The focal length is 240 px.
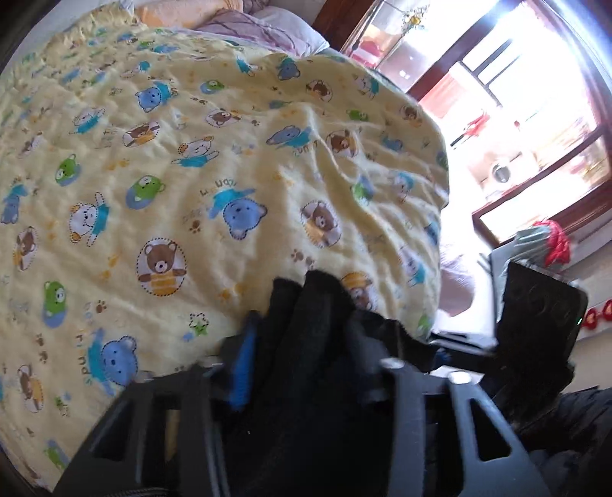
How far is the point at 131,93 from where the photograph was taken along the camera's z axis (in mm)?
127

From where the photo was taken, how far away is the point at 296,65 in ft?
0.656

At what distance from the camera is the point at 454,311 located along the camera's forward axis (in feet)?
3.429

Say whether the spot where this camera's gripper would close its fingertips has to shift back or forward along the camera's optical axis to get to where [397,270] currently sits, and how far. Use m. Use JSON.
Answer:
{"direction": "forward", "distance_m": 0.035}

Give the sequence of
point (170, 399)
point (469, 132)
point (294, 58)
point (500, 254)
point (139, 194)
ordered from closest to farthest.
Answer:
point (170, 399)
point (139, 194)
point (294, 58)
point (500, 254)
point (469, 132)

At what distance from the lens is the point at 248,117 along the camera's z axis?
6.58 inches

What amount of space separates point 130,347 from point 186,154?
0.125m

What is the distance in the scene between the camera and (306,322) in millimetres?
102

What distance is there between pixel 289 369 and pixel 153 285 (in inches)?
3.13

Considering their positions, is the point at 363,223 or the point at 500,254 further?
the point at 500,254

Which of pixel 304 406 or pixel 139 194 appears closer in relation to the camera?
pixel 304 406

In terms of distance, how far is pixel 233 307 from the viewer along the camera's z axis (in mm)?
114

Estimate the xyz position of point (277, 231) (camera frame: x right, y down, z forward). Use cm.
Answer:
(-1.3, -1.5, 13.7)

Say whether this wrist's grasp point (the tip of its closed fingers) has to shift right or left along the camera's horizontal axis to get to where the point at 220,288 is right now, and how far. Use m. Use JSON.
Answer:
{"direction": "left", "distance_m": 0.041}

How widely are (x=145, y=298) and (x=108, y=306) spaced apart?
0.078 ft

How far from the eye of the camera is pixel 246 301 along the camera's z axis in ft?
0.386

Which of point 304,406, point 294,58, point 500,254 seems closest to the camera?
point 304,406

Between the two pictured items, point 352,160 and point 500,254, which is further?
point 500,254

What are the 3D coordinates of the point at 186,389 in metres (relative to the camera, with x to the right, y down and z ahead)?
(-0.037, 0.043, 0.062)

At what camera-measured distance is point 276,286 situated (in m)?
0.123

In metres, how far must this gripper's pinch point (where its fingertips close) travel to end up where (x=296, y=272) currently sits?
0.026

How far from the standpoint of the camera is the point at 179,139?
0.139m

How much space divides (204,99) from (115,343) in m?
0.195

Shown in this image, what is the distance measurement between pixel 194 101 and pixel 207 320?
0.176 meters

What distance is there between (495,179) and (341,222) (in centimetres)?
355.8

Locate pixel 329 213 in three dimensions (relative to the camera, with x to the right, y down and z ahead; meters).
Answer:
(0.019, -0.029, 0.156)

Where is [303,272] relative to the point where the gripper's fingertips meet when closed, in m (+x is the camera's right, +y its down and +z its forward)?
(0.002, -0.026, 0.004)
